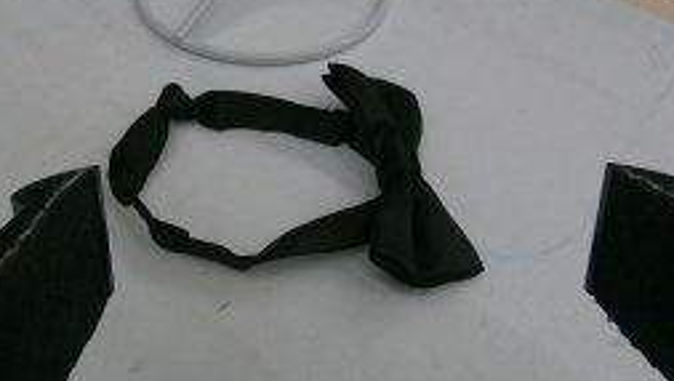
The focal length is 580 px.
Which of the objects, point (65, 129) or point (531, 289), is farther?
point (65, 129)

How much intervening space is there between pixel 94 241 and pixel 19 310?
24mm

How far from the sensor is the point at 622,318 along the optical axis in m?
0.097

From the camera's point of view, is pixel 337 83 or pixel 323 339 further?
pixel 337 83

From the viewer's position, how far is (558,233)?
224 mm

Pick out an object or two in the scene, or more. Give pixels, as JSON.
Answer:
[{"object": "bow tie", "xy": [403, 206]}]

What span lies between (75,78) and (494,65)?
198 millimetres

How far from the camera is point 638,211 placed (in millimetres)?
92

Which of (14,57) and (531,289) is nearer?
(531,289)

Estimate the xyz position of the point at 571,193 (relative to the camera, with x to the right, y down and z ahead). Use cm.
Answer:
(9.2, 0.1, 23.7)

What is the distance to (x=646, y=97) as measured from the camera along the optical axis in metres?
0.280

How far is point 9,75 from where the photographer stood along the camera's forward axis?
0.252 meters

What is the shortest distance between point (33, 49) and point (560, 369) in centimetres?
26.0

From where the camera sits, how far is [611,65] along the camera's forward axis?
0.962 feet

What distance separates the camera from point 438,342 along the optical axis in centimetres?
19.1

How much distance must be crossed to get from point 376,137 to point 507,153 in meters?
0.062

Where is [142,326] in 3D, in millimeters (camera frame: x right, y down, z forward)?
(-63, 44, 183)

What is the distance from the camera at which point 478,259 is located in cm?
20.5
